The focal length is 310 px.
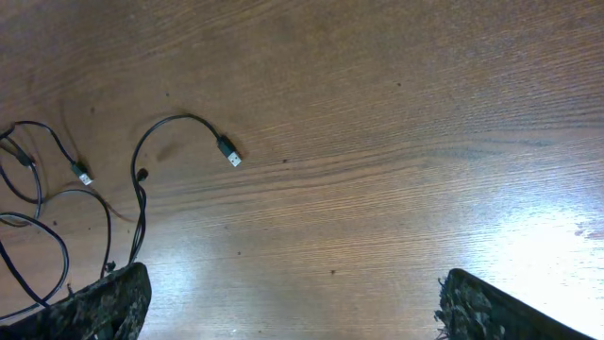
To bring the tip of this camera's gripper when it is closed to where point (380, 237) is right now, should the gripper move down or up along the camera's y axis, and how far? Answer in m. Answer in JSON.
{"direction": "down", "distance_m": 0.035}

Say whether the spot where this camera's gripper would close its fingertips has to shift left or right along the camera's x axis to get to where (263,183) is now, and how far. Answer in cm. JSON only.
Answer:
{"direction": "left", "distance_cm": 3.8}

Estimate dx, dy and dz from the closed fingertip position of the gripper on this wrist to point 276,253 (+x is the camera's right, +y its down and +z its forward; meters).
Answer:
(-0.026, 0.062, 0.256)

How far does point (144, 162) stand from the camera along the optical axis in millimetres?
366

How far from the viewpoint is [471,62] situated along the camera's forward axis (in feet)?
0.833

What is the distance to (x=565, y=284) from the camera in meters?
0.281

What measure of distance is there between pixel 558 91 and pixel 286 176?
0.246 m

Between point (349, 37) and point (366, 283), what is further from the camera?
point (366, 283)

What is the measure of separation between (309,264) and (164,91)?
25.0 centimetres

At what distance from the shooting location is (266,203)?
338 millimetres

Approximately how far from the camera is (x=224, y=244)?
0.367 m

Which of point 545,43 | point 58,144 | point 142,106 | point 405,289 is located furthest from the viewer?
point 58,144

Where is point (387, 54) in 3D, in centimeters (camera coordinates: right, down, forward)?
(7.7, -10.1, 26.8)

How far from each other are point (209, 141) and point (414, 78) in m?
0.217

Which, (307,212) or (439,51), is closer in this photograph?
(439,51)

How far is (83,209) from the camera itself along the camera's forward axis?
412 millimetres

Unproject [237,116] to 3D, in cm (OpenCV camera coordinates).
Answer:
(-6.5, -5.5, 32.0)

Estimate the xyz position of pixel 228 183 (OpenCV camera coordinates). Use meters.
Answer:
(-0.079, 0.016, 0.344)

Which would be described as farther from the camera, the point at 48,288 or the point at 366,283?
the point at 48,288

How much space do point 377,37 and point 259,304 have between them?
325mm

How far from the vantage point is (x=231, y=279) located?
0.378 metres

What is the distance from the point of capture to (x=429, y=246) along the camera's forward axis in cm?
30.4

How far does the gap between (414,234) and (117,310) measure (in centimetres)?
28.0

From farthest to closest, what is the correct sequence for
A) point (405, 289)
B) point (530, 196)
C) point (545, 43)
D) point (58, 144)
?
1. point (58, 144)
2. point (405, 289)
3. point (530, 196)
4. point (545, 43)

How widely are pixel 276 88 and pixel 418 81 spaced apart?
0.132 m

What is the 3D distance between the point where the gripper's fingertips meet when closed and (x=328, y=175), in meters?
0.220

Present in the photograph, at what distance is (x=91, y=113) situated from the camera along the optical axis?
1.207ft
